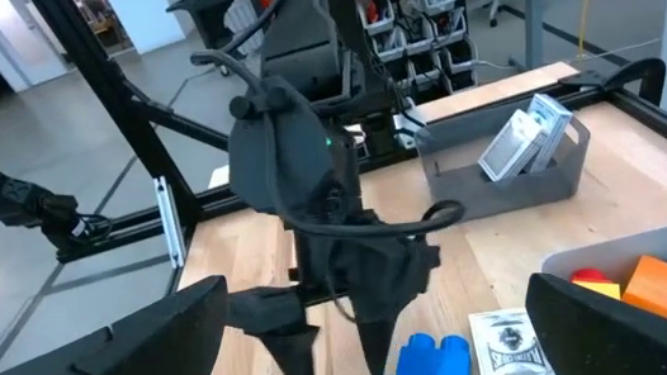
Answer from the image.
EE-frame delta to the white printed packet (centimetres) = right: 15.0, down: 18.8, forward: 20.3
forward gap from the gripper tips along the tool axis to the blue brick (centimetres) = 20.1
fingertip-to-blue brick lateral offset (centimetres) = right: 7.5
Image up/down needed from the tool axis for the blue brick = down
